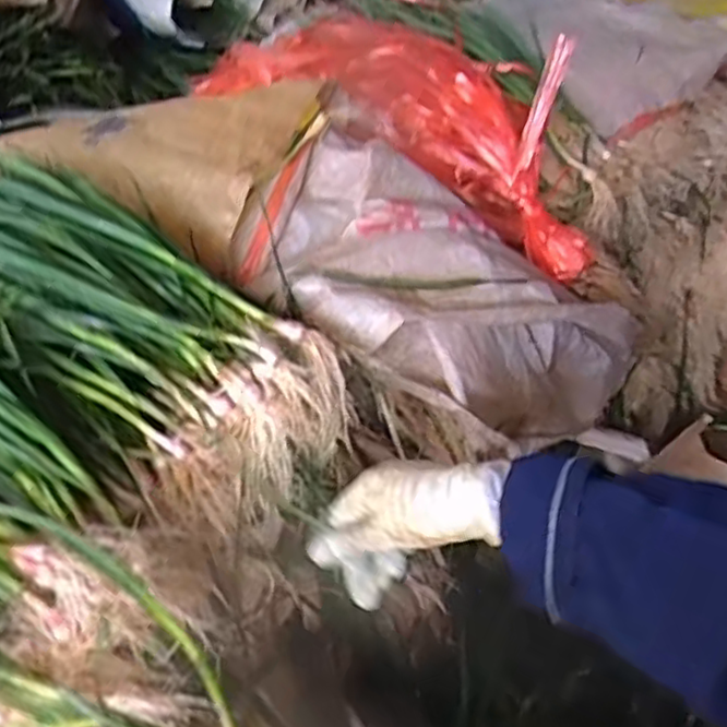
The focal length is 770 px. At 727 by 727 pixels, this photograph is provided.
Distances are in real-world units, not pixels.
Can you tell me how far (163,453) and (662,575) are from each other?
36.6 cm

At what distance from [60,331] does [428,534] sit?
334mm

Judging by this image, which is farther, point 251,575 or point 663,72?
point 663,72

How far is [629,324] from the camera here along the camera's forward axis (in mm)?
911

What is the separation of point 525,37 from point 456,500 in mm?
733

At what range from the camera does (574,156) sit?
0.902m

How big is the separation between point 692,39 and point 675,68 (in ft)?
0.283

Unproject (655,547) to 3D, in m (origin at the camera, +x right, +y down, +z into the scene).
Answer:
(0.158, 0.099, 0.416)

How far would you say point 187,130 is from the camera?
0.776m

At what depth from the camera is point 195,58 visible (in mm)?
1294

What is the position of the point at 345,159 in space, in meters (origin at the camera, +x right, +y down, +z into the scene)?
(-0.017, -0.196, 0.739)

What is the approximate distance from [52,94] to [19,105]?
0.169 feet

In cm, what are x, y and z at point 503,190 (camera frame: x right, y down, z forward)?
(15.7, -19.4, 85.9)

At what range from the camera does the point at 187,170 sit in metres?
0.724

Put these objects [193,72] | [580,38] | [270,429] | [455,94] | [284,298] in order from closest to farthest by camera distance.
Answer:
1. [270,429]
2. [284,298]
3. [455,94]
4. [580,38]
5. [193,72]

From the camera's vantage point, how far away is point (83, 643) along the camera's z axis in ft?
1.607

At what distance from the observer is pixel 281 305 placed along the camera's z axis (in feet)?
2.280

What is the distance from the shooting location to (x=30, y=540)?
50.6 cm

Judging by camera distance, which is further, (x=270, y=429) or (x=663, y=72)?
(x=663, y=72)

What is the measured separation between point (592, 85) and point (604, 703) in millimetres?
733

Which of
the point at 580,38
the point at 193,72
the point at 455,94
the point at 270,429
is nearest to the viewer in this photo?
the point at 270,429

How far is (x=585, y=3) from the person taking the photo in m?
0.986

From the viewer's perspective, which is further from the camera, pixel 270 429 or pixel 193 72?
pixel 193 72
